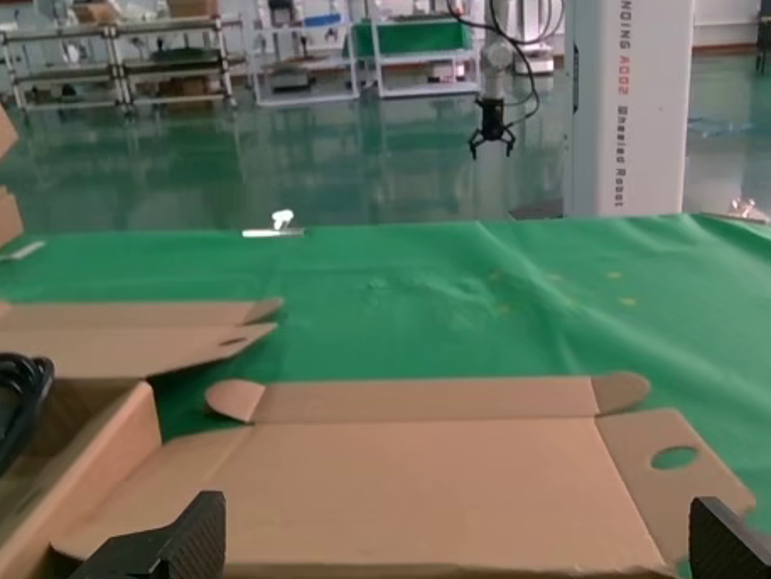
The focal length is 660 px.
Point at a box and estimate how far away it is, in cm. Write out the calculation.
Location: (186, 2)
Endpoints: (168, 4), (216, 2)
Span in pixels = sqrt((216 - 168)^2 + (4 - 2)^2) = 48 px
Physical span: about 43.9 cm
Depth = focal length * physical span / span in pixels = 660 * 43.9 / 48 = 603.6 cm
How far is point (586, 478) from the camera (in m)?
0.337
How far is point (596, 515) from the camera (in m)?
0.300
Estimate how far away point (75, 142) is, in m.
5.012
